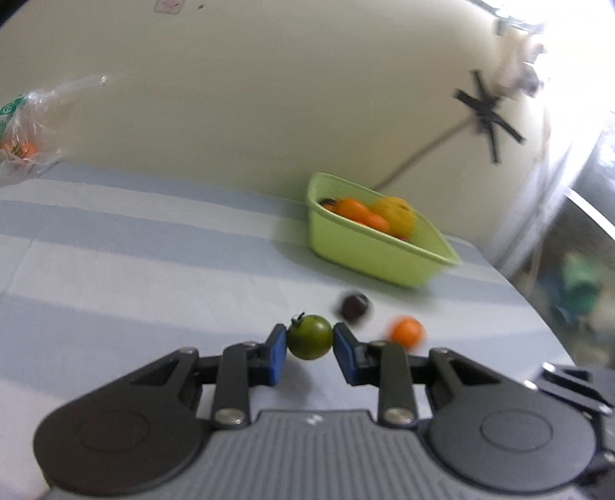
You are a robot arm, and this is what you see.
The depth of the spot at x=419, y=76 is 12.8 inches.
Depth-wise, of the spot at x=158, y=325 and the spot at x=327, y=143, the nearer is the spot at x=158, y=325.
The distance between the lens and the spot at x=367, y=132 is 14.6 inches.
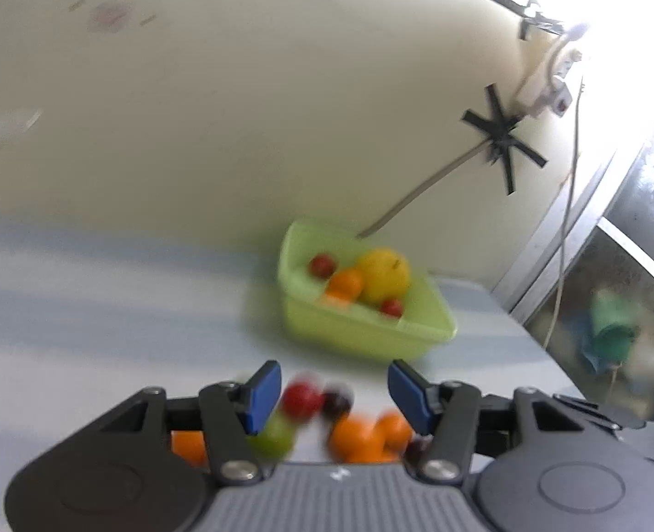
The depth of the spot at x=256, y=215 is 15.0 inches.
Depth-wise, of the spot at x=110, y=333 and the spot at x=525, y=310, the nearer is the spot at x=110, y=333.
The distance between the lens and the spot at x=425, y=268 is 21.5 inches.
